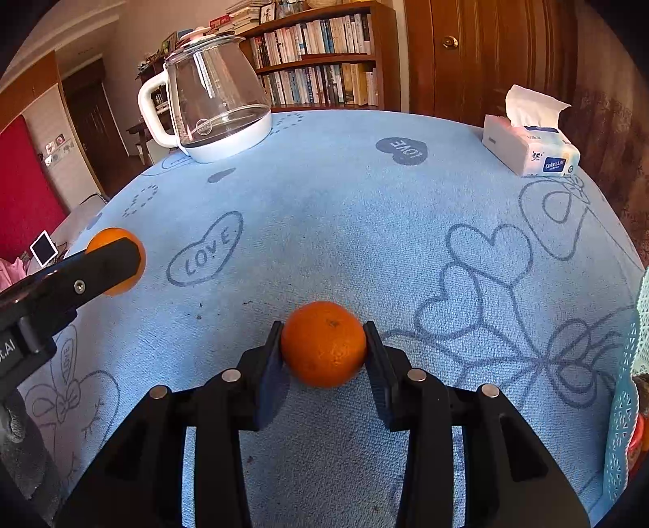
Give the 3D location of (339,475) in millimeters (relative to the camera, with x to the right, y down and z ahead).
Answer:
(8, 95, 83)

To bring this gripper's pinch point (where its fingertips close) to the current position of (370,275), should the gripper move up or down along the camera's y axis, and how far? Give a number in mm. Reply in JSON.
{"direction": "up", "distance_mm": 31}

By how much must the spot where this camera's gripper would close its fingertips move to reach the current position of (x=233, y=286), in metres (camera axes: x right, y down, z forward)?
(-0.061, -0.023, 0.032)

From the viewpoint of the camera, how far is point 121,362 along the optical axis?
0.422ft

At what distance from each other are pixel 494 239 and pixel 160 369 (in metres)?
0.249

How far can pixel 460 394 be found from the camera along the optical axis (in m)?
0.068

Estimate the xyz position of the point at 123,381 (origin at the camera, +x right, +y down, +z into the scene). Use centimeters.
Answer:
(-14.0, 8.1, 11.9)

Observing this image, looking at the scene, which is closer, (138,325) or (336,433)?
(336,433)

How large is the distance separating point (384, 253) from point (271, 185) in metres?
0.137

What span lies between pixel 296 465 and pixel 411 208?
187mm

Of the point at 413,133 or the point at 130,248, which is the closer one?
the point at 130,248

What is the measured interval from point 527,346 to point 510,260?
65 mm

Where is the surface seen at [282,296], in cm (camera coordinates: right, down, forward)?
(-2.4, 1.9, 15.1)

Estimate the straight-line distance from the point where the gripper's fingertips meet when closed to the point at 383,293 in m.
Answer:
0.042

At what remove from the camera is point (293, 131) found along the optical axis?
328mm

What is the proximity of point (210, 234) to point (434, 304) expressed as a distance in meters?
0.182

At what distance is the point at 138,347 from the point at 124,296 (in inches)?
2.40

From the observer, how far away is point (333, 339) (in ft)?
0.311

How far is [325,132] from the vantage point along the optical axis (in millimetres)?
309

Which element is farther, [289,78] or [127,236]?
[289,78]

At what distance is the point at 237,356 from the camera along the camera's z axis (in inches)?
5.08

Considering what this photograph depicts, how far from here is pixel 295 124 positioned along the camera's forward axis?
0.350m

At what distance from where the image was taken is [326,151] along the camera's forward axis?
0.882ft

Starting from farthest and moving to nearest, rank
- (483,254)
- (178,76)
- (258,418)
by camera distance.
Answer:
(178,76) > (483,254) > (258,418)

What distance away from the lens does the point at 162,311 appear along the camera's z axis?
0.155m

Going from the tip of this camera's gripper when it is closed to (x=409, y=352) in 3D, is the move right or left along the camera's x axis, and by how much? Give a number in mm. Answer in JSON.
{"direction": "right", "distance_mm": 44}

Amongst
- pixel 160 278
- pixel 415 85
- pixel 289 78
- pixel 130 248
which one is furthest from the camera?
pixel 289 78
